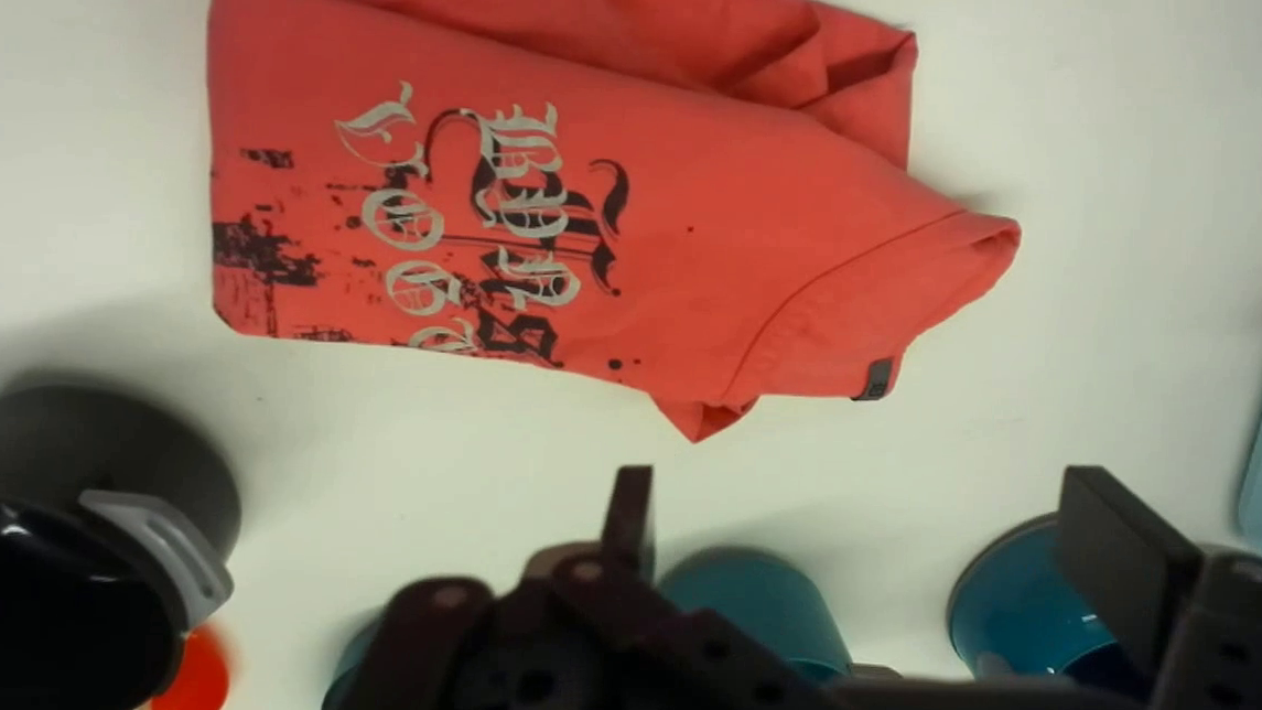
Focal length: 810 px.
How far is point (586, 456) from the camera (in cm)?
38.5
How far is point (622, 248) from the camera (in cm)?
29.4
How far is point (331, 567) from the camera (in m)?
0.391
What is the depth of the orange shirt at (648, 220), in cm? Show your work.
Actual span ≈ 29.7 cm
Edges: (214, 220), (1011, 220)
Apparent span = 1011 - 214 = 797 px
Depth = focal length × actual span / apparent span = 810 × 29.7 / 797 = 30.2 cm
